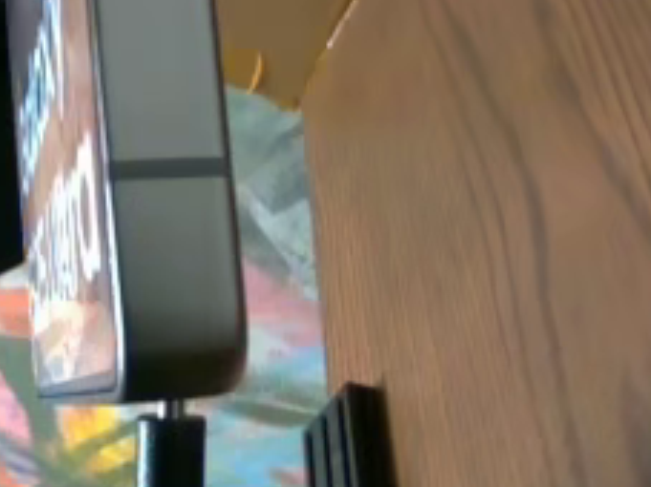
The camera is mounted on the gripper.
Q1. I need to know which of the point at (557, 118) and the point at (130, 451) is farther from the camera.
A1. the point at (130, 451)

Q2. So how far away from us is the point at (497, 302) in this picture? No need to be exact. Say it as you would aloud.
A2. forty-seven centimetres

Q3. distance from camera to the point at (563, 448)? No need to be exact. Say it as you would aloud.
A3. forty centimetres

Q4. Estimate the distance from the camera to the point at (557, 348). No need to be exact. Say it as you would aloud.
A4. forty-two centimetres

